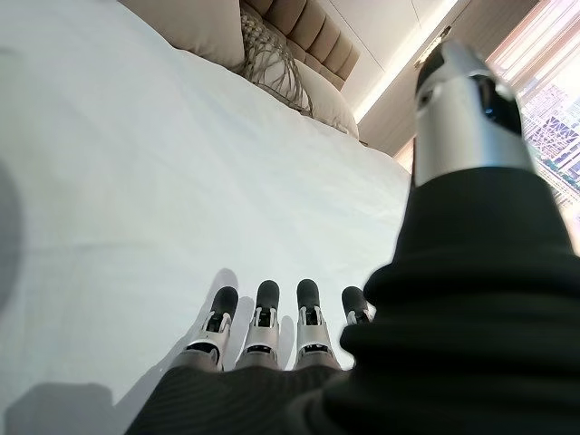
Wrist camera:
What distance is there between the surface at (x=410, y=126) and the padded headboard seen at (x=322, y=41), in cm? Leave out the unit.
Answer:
140.2
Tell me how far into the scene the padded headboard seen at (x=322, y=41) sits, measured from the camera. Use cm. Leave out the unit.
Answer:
152.4
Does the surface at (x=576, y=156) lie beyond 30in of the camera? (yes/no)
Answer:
yes
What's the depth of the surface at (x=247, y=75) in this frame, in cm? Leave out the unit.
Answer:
97.1
